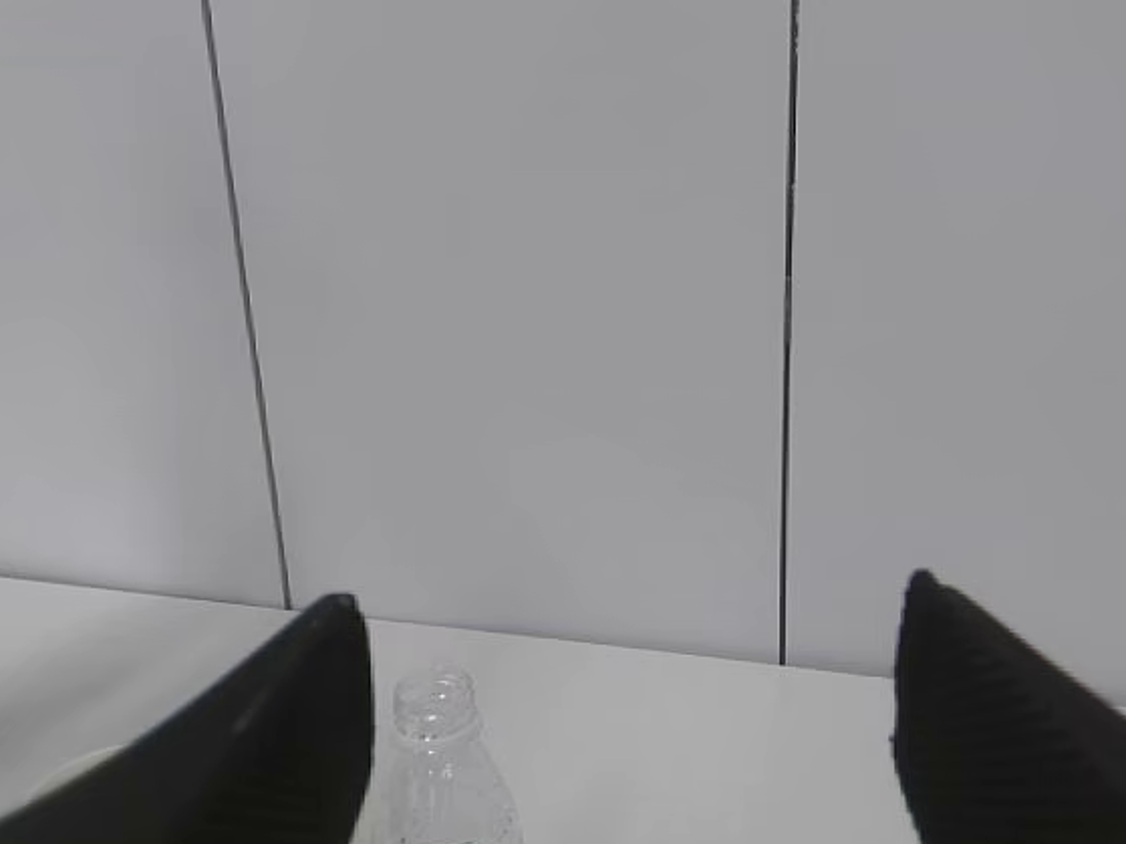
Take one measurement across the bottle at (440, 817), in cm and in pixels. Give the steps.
Physical size ≈ 5.3 cm
Endpoints: (377, 820), (516, 815)
Apparent size = √((516 - 377)² + (820 - 815)²) = 139 px
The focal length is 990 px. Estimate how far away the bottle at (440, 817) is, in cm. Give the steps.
Distance from the camera = focal length × physical size / apparent size = 990 × 5.3 / 139 = 37.7 cm
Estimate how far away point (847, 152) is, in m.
0.598
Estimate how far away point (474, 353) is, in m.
0.708
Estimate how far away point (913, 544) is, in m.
0.667
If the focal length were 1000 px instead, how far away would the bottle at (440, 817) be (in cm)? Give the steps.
Distance from the camera = focal length × physical size / apparent size = 1000 × 5.3 / 139 = 38.1 cm
